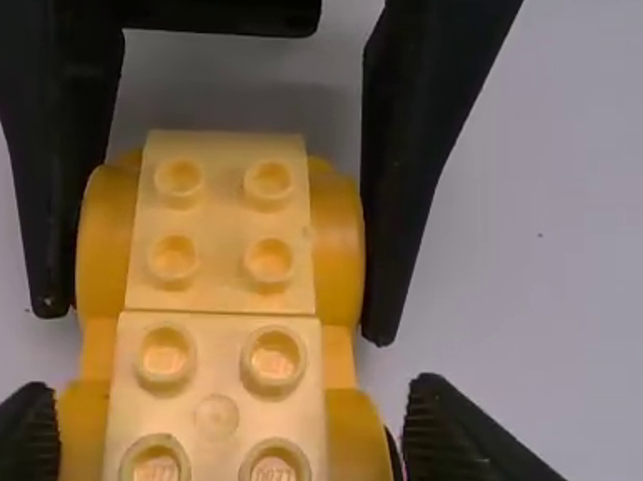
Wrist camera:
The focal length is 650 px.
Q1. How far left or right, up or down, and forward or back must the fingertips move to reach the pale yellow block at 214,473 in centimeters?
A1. Left: 0.3 cm, down: 0.3 cm and back: 0.7 cm

